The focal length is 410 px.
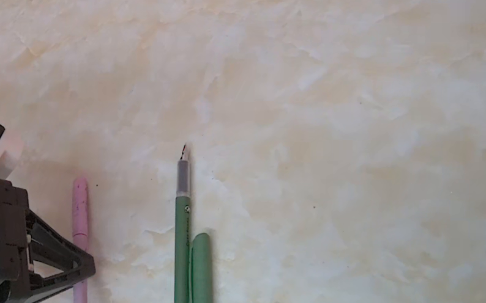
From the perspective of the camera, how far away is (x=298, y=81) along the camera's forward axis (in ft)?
1.134

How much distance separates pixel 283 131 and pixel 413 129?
0.083 m

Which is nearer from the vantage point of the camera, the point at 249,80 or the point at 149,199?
the point at 149,199

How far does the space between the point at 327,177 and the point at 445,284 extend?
9.0 centimetres

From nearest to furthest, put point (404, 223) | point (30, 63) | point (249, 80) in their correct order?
point (404, 223), point (249, 80), point (30, 63)

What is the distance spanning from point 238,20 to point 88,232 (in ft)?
0.723

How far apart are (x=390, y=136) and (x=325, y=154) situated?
0.134ft

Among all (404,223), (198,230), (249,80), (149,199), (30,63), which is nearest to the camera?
(404,223)

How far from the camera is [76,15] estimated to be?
1.510ft

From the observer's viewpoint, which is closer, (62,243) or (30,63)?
(62,243)

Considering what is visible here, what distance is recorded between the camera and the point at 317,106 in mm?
333

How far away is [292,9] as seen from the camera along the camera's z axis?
37.6 cm

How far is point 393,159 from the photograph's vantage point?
303mm

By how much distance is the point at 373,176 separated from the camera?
0.301 meters

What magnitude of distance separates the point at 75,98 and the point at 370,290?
1.027 feet

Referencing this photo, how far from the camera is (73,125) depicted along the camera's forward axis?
392 millimetres

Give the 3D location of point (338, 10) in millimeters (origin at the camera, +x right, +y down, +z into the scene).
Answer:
(68, -102, 363)

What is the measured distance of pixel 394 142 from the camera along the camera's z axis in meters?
0.308

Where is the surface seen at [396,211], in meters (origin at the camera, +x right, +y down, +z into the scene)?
(0.092, 0.038, 0.288)

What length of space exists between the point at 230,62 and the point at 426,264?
0.675ft

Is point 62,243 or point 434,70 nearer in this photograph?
point 62,243

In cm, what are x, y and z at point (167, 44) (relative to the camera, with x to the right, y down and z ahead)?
(-7.4, -9.6, 40.0)

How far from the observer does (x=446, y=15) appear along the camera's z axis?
33.7 cm
